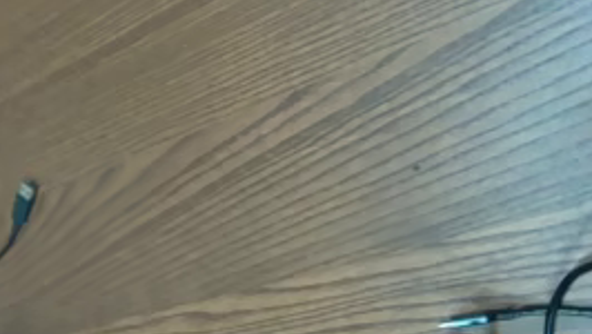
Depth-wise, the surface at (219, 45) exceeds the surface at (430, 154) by 7 centimeters.
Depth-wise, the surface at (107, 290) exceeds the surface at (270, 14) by 10 centimeters.
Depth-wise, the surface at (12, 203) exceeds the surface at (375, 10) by 19 centimeters.
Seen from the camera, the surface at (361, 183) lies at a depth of 47 centimeters.
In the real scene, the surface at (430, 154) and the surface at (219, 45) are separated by 17 centimeters, point to point.
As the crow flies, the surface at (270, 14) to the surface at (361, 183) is 13 centimeters.
